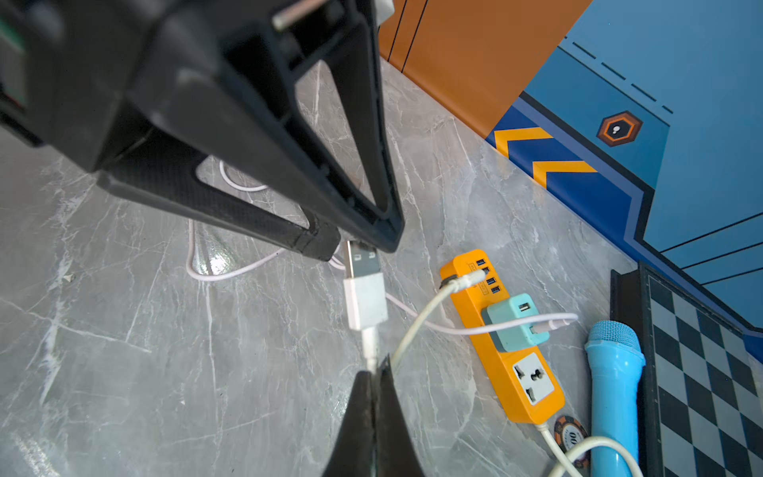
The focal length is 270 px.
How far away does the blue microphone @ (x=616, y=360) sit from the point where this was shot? The depth is 28.3 cm.
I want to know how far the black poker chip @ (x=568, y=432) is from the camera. 27.2 cm or so.
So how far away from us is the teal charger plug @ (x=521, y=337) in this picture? Close to 22.8 cm.
